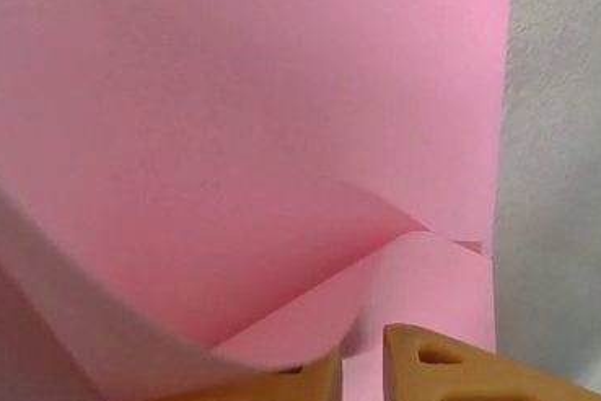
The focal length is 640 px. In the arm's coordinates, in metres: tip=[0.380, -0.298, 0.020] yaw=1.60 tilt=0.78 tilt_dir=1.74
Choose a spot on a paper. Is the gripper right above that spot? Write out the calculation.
Paper: at (170, 170)
Going straight down, the gripper lands at: (351, 350)
Gap right in the picture ≈ -0.026 m
Gap up in the picture ≈ 0.038 m
Picture right, in the arm's axes = (cos(yaw), sin(yaw)) = (cos(1.60), sin(1.60)) = (-0.029, 1.000)
Picture up, in the arm's axes = (-sin(yaw), cos(yaw)) = (-1.000, -0.029)
Move = gap right * picture right + gap up * picture up = -0.026 * (-0.029, 1.000) + 0.038 * (-1.000, -0.029) = (-0.037, -0.027) m
New position = tip + move = (0.380, -0.298) + (-0.037, -0.027) = (0.343, -0.325) m
Length of the move = sqrt((-0.037)^2 + (-0.027)^2) = 0.046 m
Lined up (within 0.02 m)? 0.046 >= 0.02, so no
